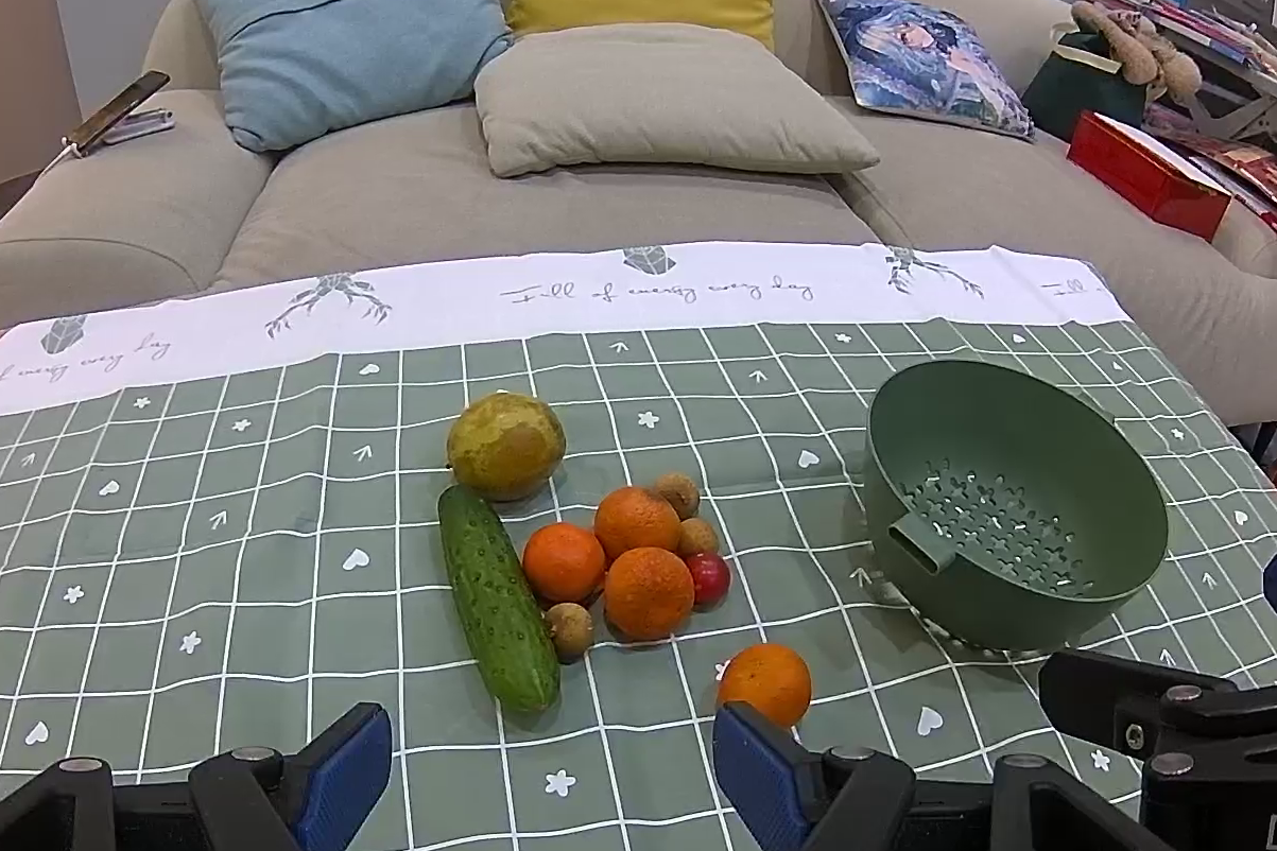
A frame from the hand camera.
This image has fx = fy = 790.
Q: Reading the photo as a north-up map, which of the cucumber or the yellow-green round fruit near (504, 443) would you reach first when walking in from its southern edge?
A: the cucumber
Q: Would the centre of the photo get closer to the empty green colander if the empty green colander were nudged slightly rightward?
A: no
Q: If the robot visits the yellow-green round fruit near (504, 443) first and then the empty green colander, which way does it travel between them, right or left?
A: right
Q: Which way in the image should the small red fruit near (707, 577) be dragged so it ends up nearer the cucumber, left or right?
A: left
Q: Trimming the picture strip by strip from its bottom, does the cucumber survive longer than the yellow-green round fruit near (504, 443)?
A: no
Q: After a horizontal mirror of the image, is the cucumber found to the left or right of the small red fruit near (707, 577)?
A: right
